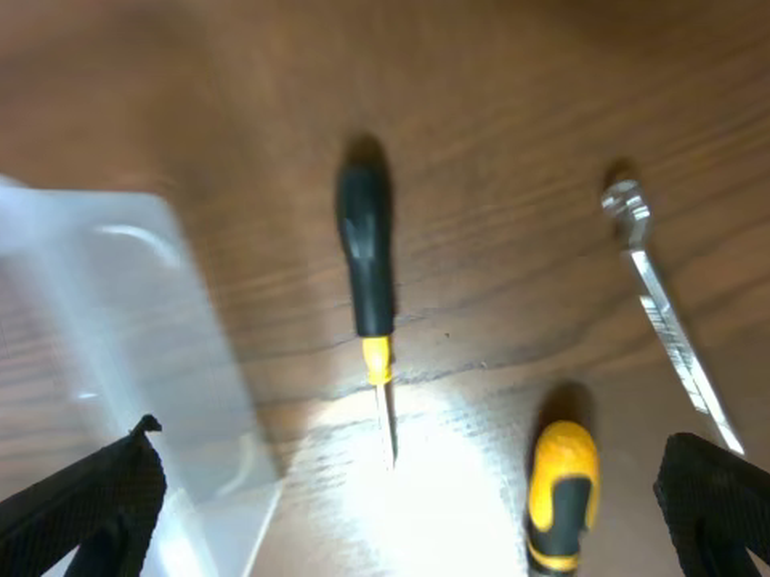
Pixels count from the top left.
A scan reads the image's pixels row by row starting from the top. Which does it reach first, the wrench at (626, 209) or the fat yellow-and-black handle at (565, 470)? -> the wrench
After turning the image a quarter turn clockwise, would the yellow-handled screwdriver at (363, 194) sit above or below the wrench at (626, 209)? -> above
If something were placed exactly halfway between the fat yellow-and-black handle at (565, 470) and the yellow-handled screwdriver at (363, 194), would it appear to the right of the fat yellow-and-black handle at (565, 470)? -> no
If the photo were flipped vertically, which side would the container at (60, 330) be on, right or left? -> left
